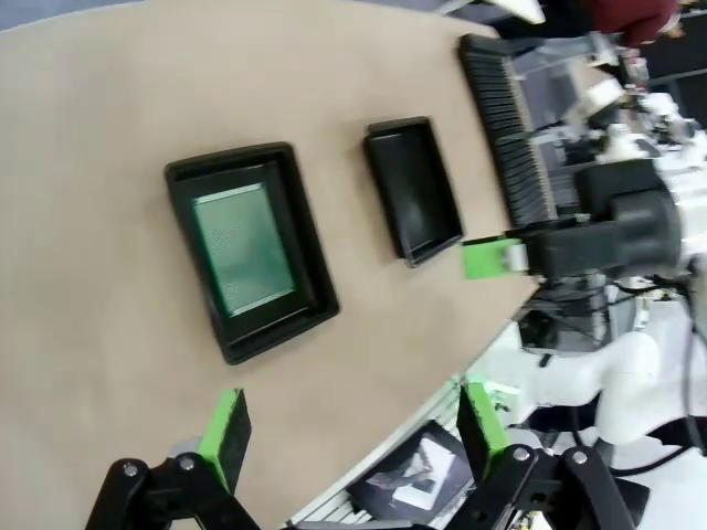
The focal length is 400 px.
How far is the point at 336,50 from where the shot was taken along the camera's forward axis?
476 mm

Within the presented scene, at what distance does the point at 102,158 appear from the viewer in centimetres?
29.5

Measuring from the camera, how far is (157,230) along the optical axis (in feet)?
1.083

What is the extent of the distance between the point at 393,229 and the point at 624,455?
307.4 centimetres

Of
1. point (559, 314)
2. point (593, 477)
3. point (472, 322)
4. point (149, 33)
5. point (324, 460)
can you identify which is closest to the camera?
point (593, 477)

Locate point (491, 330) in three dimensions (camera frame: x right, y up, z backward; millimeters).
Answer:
(245, -107, -678)

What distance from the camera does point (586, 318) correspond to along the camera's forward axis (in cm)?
218.8

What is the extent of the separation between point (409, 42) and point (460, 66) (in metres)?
0.146

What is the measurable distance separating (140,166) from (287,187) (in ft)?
0.500

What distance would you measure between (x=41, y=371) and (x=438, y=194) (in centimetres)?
54.7

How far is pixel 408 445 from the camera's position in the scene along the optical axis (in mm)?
710

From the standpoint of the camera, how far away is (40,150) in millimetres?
256

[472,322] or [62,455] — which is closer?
[62,455]

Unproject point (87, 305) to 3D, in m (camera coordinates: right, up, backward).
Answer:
(-0.225, -0.029, -0.286)

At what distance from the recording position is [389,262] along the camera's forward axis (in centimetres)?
52.0

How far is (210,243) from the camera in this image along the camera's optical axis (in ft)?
1.189

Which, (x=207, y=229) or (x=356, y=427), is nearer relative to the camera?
(x=207, y=229)

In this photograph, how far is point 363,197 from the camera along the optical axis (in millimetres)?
496

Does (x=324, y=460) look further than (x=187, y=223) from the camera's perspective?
Yes

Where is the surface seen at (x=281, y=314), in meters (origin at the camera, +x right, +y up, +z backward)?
(-0.075, -0.045, -0.409)

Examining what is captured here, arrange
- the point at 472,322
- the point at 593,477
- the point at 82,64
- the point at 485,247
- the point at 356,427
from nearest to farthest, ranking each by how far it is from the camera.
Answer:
the point at 593,477 < the point at 485,247 < the point at 82,64 < the point at 356,427 < the point at 472,322

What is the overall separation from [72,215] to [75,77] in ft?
0.432

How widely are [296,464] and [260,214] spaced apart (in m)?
0.278
